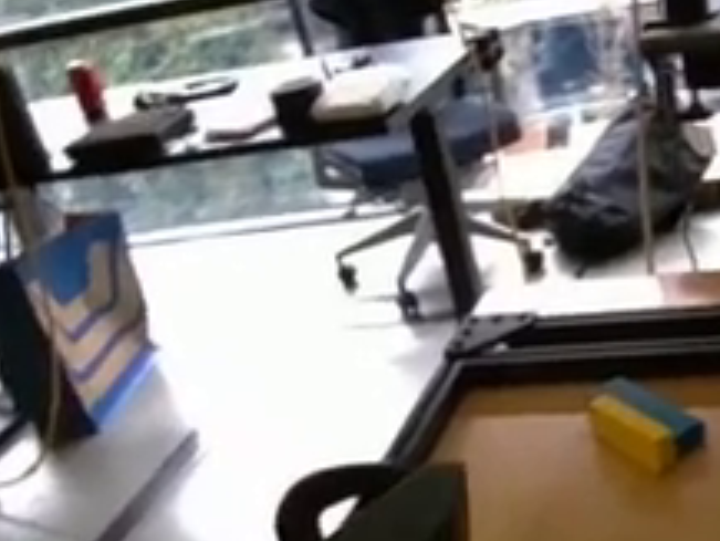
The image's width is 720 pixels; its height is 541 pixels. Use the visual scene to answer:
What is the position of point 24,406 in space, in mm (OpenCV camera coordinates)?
(-889, 373, 3063)

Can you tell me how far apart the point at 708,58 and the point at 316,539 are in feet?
2.17

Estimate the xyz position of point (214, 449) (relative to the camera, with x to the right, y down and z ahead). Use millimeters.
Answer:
(-353, 450, 2751)

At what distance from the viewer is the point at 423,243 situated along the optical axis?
3.44 m

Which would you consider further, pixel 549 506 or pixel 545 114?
pixel 545 114

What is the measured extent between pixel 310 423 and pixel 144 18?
5.671 feet

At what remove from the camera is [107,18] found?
3856 millimetres

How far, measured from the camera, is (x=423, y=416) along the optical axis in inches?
29.70

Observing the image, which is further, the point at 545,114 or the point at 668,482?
the point at 545,114

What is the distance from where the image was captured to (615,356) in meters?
0.75

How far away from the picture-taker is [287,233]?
3802 mm

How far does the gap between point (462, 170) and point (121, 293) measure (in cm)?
107.5

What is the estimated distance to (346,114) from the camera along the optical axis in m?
2.08

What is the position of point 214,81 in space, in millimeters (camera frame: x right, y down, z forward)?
(-342, -457, 2739)

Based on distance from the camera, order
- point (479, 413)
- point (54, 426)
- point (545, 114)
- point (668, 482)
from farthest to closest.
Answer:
point (545, 114) → point (54, 426) → point (479, 413) → point (668, 482)

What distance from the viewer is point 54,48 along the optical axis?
3935 millimetres

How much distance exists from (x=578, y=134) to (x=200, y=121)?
1.59 metres

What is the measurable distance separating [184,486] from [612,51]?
1908 mm

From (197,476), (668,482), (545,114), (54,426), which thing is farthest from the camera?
(545,114)

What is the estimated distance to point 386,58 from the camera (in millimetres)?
2519

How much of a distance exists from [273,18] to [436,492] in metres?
3.71

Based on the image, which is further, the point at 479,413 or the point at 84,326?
the point at 84,326

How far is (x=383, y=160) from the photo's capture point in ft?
9.87
